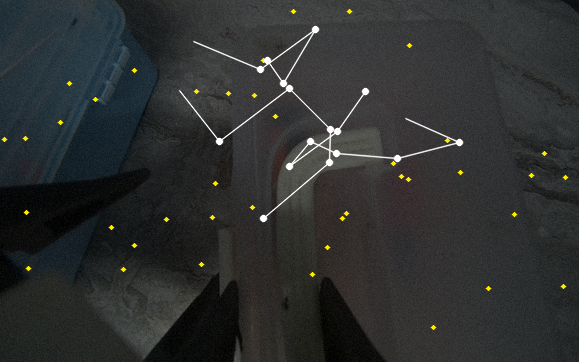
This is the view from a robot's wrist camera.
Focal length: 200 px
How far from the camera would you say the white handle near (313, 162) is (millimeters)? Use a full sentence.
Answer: Judging by eye, the white handle near (313, 162) is 99 mm from the camera.
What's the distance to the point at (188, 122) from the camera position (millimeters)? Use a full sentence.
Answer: In camera coordinates, the point at (188, 122) has a depth of 229 mm.
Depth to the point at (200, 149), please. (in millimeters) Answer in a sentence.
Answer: The camera's distance to the point at (200, 149) comes out to 223 mm.
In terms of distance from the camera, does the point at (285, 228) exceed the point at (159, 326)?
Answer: No
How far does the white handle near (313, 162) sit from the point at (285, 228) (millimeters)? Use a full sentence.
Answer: A string stretched from the point at (285, 228) to the white handle near (313, 162) would measure 32 mm.
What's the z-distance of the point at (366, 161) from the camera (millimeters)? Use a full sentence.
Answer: In camera coordinates, the point at (366, 161) has a depth of 101 mm.
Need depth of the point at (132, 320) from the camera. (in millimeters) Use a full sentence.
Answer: Judging by eye, the point at (132, 320) is 192 mm from the camera.
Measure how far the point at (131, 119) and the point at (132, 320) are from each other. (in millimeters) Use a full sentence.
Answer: The estimated distance from the point at (132, 320) to the point at (131, 119) is 188 mm.
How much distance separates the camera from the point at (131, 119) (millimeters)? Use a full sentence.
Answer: Judging by eye, the point at (131, 119) is 218 mm from the camera.
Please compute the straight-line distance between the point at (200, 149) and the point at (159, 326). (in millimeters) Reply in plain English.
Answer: Straight-line distance, the point at (200, 149) to the point at (159, 326): 166 mm.
